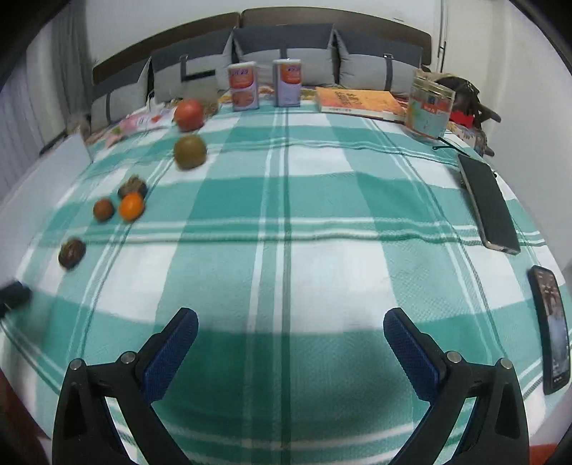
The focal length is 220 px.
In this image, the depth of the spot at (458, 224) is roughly 19.1 centimeters.
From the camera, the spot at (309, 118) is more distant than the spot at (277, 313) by 23.5 centimeters.
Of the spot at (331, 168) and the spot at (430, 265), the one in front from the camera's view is the spot at (430, 265).
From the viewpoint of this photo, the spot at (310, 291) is 15.2 centimeters away.
